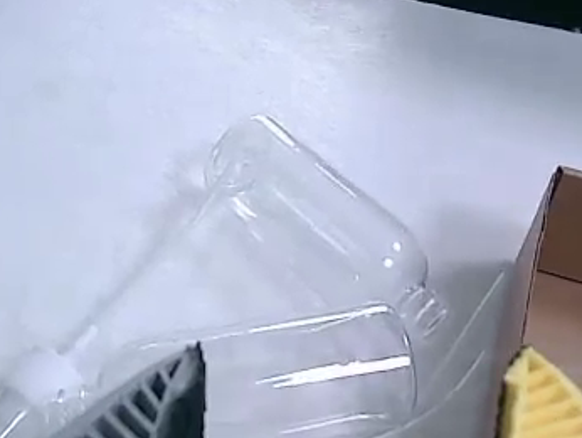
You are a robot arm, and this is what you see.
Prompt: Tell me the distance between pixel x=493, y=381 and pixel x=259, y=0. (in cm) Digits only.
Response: 26.5

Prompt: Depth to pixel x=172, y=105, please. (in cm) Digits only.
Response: 36.5

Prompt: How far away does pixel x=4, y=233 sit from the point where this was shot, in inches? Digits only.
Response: 11.7

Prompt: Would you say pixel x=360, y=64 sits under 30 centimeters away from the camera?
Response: no

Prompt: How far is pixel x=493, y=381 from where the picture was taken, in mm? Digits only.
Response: 266

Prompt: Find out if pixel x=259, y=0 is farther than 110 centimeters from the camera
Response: no

